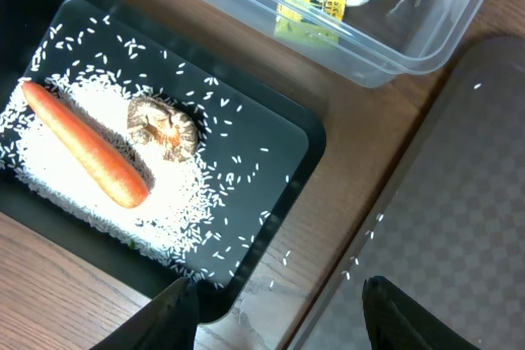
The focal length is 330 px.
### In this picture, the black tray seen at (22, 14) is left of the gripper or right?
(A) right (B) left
(B) left

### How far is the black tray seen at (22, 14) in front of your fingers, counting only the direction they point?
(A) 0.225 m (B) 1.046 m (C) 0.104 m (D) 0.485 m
(A) 0.225 m

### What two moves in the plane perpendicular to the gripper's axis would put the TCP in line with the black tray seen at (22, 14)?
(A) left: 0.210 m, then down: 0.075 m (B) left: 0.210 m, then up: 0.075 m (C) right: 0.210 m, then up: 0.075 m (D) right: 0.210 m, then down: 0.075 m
(B) left: 0.210 m, then up: 0.075 m

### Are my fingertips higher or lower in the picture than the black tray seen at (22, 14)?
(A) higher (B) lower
(B) lower

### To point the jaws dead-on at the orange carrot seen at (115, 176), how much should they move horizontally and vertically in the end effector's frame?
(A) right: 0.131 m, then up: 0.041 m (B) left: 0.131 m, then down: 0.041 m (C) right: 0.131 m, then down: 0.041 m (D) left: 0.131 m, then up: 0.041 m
(B) left: 0.131 m, then down: 0.041 m

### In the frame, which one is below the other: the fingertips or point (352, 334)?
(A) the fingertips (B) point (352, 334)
(B) point (352, 334)

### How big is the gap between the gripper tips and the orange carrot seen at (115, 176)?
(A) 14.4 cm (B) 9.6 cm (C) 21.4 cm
(C) 21.4 cm

